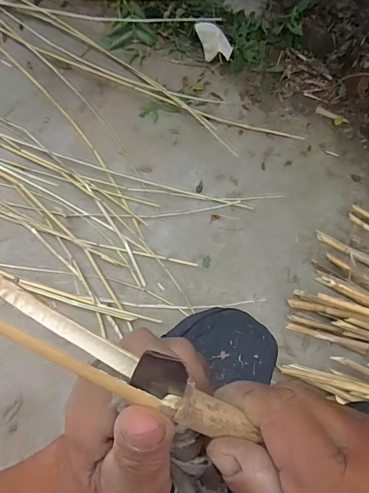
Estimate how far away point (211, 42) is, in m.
1.224
